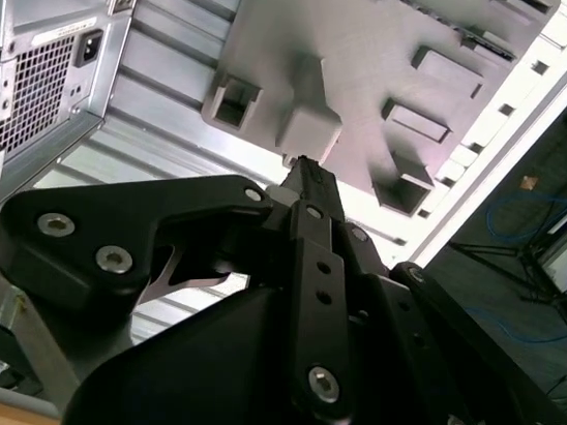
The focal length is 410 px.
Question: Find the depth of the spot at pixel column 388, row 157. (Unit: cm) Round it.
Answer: It's about 37 cm away.

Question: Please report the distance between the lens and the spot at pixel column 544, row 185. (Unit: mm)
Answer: The depth is 1265 mm.

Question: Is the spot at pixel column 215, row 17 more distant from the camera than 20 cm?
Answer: yes

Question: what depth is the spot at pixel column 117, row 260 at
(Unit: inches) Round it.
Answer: That's 3 in.

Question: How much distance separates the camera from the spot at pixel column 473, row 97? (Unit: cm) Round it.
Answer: The depth is 33 cm.

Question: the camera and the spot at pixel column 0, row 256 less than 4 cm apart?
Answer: no

